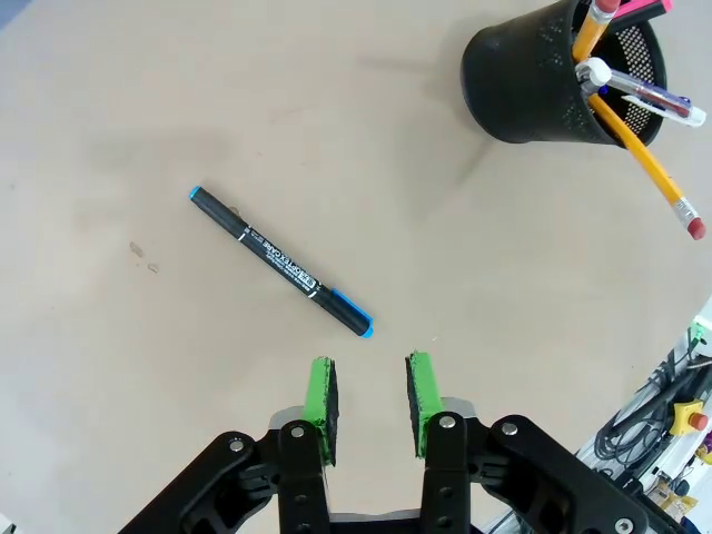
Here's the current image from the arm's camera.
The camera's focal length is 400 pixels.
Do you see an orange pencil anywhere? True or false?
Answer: True.
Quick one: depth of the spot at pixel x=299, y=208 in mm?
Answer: 221
